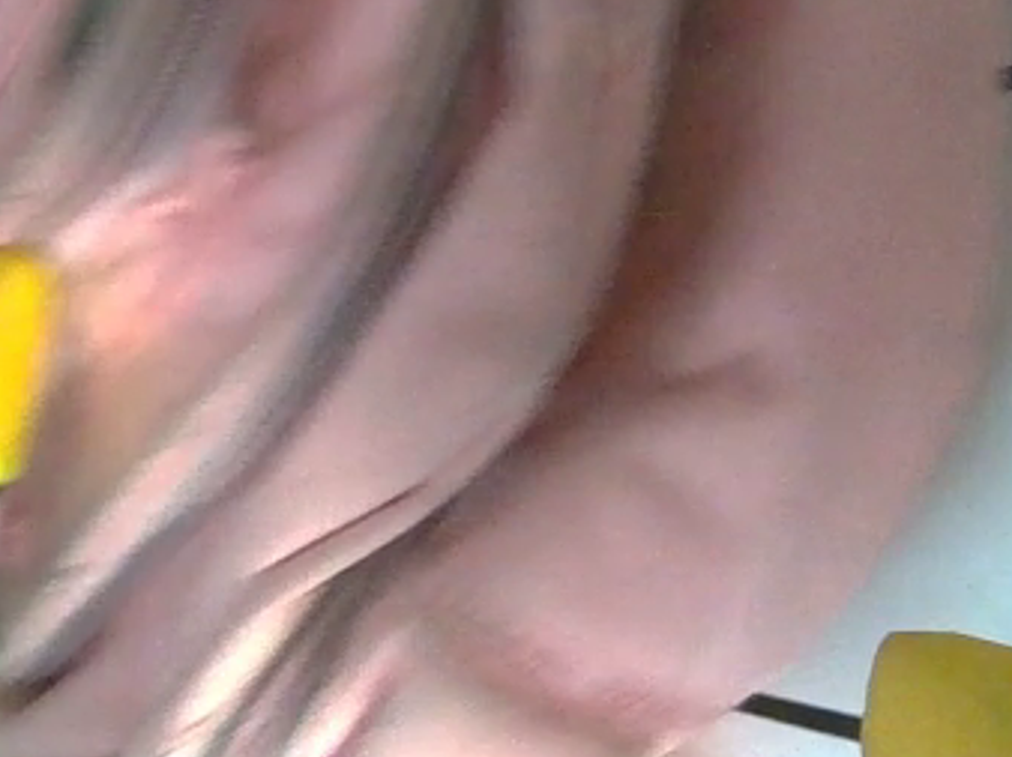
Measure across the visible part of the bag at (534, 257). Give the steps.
Real size ≈ 14.0 cm
Edge pixels: (58, 257), (989, 257)
Size in pixels = 989 - 58 = 931 px
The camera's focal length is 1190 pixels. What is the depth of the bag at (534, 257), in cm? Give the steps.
Distance from the camera = focal length × real size / size in pixels = 1190 × 14.0 / 931 = 17.9 cm
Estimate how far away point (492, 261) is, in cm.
17.2
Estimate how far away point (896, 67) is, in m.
0.162
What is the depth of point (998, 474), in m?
0.172
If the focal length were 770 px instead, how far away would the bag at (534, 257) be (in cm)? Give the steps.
Distance from the camera = focal length × real size / size in pixels = 770 × 14.0 / 931 = 11.6 cm
